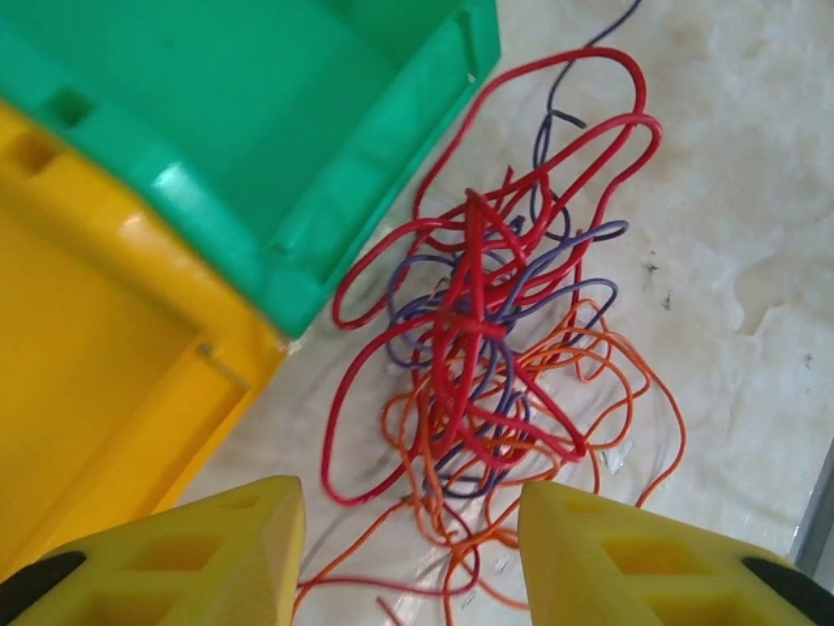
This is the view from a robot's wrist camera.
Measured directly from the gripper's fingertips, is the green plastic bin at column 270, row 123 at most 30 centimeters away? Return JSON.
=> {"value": true}
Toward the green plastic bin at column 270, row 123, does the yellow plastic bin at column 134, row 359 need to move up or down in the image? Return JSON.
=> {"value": "up"}
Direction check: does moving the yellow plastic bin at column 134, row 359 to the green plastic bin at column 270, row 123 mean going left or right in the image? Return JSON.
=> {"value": "right"}
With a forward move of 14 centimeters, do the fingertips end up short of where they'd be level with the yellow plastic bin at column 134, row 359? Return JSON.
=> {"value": false}
